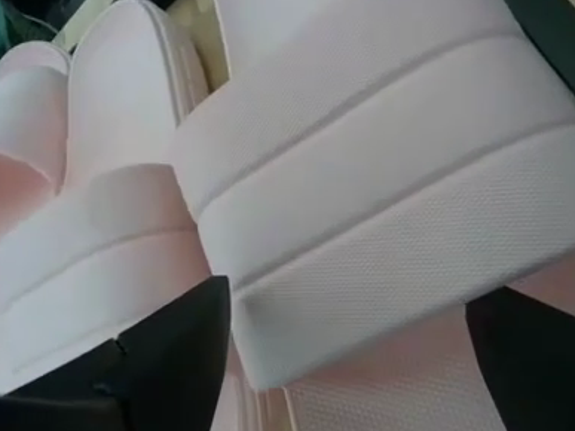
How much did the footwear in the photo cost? Can't tell from the photo
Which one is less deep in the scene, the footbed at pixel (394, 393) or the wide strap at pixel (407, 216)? The wide strap.
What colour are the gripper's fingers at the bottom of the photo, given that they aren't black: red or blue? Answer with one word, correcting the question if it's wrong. Black
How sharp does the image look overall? Slightly soft and blurry
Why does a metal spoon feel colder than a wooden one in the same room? Metal conducts heat away from your hand faster than wood does.
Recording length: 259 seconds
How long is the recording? 259 seconds
